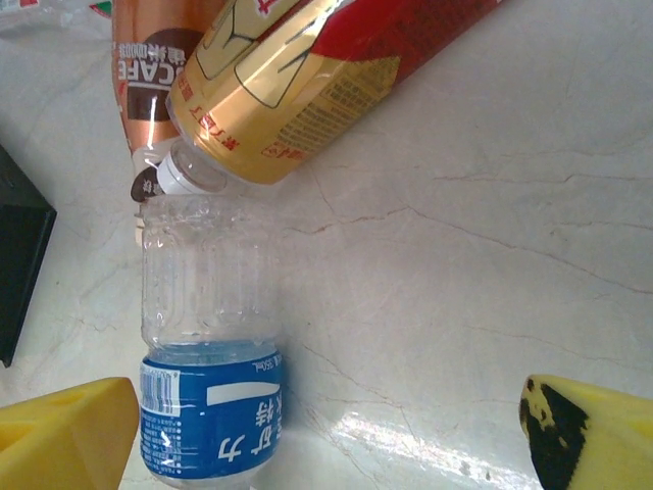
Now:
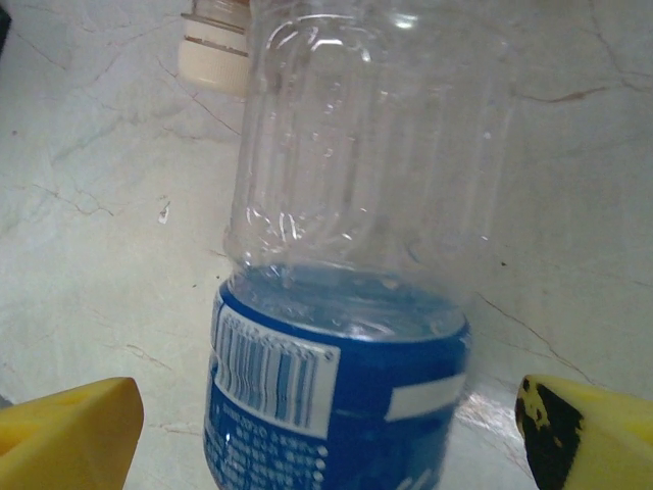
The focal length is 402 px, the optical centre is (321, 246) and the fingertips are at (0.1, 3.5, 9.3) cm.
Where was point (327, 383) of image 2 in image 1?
[175, 388]
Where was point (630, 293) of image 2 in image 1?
[362, 329]
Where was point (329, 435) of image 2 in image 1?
[180, 415]
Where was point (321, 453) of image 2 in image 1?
[178, 425]
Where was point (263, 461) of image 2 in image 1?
[156, 435]
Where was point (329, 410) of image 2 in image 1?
[178, 402]
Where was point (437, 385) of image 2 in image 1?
[237, 386]
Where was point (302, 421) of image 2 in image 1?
[169, 409]
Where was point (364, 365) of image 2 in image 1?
[192, 377]
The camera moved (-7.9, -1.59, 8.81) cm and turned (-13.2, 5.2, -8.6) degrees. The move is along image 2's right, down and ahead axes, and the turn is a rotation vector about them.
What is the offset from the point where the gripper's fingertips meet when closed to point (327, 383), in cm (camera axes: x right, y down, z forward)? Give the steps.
Match in image 1: (175, 388)
Lens distortion: small
Without the rotation = (175, 388) rotated by (13.2, -5.2, 8.6) degrees = (127, 268)
Shift in x = 127 - 327 = -200 px
Pixels from centre = 127 - 321 = -194 px
Depth = (focal length * move right - pixels from centre * move ahead) / shift = (402 * (-7.9) - (-194) * 8.81) / (-200) = (-3175.8 - (-1709.14)) / (-200) = -1466.66 / (-200) = 7.3 cm
Right of the camera = (x - centre x) * depth / focal length = (327 - 321) * 7.3 / 402 = 0.1 cm
Down from the camera = (y - centre y) * depth / focal length = (383 - 246) * 7.3 / 402 = 2.5 cm
Offset = (right, down, depth) - fingertips = (0.1, 2.5, 7.3) - (0.1, 3.5, 9.3) = (0.0, -1.0, -2.0) cm
Would closing now pinch that exact spot? maybe
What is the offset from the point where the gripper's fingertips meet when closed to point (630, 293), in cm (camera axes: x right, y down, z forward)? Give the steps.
Match in image 1: (362, 329)
Lens distortion: small
Without the rotation = (362, 329) rotated by (13.2, -5.2, 8.6) degrees = (319, 238)
Shift in x = 319 - 630 = -311 px
Pixels from centre = 319 - 321 = -2 px
Depth = (focal length * move right - pixels from centre * move ahead) / shift = (402 * (-7.9) - (-2) * 8.81) / (-311) = (-3175.8 - (-17.62)) / (-311) = -3158.18 / (-311) = 10.2 cm
Right of the camera = (x - centre x) * depth / focal length = (630 - 321) * 10.2 / 402 = 7.8 cm
Down from the camera = (y - centre y) * depth / focal length = (293 - 246) * 10.2 / 402 = 1.2 cm
Offset = (right, down, depth) - fingertips = (7.8, 1.2, 10.2) - (0.1, 3.5, 9.3) = (7.7, -2.3, 0.9) cm
Would closing now pinch that exact spot? no
